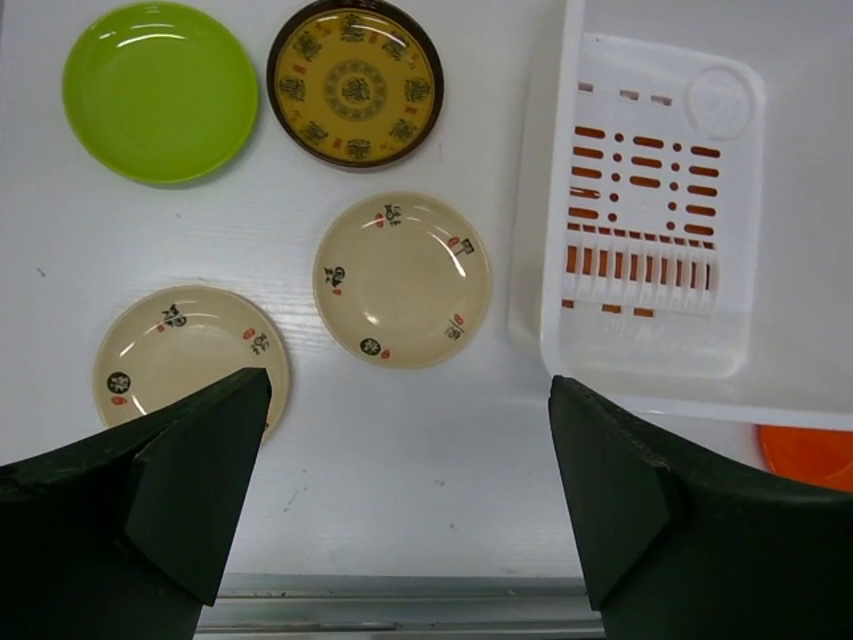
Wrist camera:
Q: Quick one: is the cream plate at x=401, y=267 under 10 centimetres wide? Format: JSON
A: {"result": false}
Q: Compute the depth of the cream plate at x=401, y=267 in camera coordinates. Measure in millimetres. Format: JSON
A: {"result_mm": 458}
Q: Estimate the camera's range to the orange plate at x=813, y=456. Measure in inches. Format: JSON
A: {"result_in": 20.2}
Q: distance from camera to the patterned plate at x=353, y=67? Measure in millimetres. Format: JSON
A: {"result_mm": 457}
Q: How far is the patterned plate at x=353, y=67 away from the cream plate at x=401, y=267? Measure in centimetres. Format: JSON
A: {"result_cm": 18.1}
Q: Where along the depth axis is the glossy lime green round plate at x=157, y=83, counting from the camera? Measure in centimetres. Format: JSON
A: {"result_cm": 43.1}
